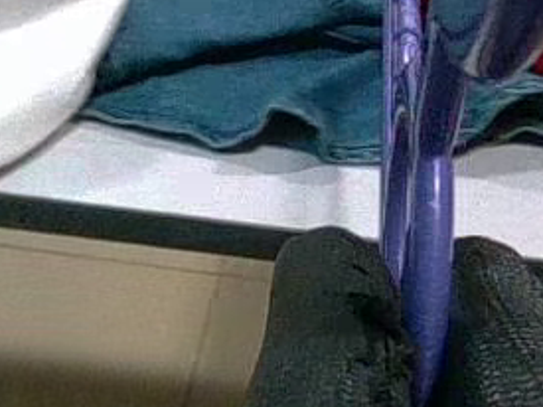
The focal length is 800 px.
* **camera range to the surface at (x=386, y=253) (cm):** 8.8
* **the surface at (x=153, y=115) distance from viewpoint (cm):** 33.4
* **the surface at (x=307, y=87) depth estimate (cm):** 33.5
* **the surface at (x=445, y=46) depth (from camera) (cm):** 6.2
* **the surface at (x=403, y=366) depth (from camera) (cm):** 6.7
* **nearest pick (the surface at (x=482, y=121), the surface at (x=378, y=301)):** surface at (x=378, y=301)
